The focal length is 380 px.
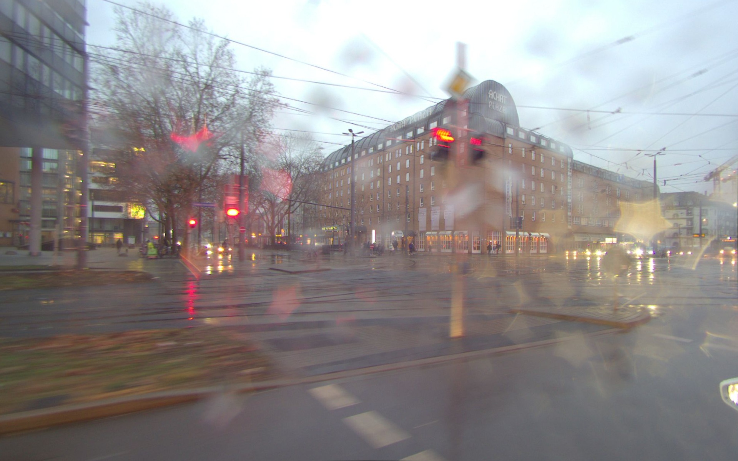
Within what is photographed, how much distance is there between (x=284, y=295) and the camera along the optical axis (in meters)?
10.7

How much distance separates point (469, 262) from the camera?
602 centimetres

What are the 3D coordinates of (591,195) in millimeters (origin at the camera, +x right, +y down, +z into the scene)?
(14313, -2356, 24625)

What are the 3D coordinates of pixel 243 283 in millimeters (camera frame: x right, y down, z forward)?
(-11801, 4424, 34906)

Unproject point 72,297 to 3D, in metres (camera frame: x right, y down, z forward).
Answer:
(-7.80, 1.61, 9.87)

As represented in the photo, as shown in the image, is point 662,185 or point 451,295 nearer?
point 451,295

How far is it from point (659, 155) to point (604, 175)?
2.96 metres

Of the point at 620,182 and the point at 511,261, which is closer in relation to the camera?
the point at 620,182

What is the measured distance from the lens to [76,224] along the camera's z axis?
1701cm

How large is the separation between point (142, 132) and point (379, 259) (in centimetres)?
2420

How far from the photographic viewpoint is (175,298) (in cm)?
1010

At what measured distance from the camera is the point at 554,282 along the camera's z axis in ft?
48.2

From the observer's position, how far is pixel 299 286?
13.1m

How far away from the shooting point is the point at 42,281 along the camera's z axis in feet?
42.3

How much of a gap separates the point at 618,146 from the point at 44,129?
4362cm

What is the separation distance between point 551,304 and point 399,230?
68626mm

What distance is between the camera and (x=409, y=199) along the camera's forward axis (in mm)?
79067

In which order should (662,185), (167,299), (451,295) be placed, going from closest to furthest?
1. (451,295)
2. (167,299)
3. (662,185)

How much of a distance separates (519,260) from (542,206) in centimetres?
1903

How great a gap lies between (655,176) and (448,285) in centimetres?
2706

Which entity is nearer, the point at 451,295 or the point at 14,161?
the point at 451,295

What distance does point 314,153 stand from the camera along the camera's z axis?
204 ft

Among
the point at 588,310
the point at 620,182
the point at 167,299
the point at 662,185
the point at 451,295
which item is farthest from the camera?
the point at 662,185
